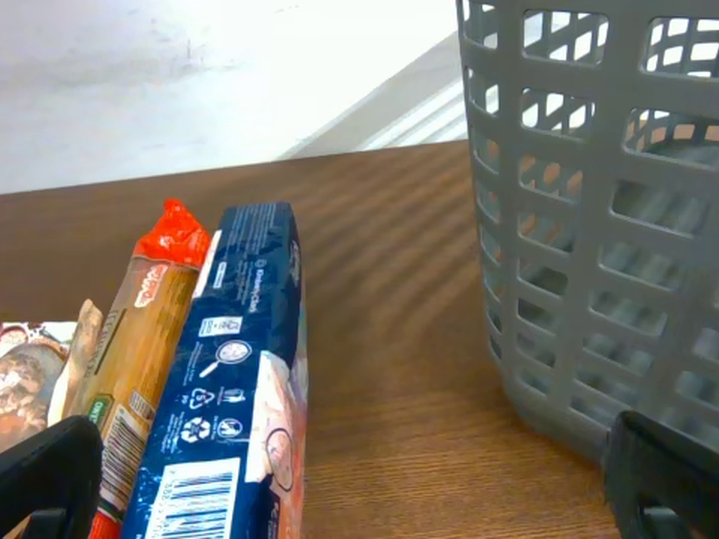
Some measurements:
Looking at this photo, what's the depth of the blue packet near (225, 404)? Approximately 9 inches
Looking at this photo, what's the depth of the orange-red packet near (134, 345)? Approximately 11 inches
Looking at this photo, what's the depth of the point at (187, 370)? Approximately 9 inches
Looking at this photo, what's the depth of the point at (24, 271)? Approximately 18 inches
Looking at this photo, what's the depth of the point at (20, 506)? Approximately 3 inches
Looking at this photo, what's the depth of the point at (351, 45)? Approximately 21 inches
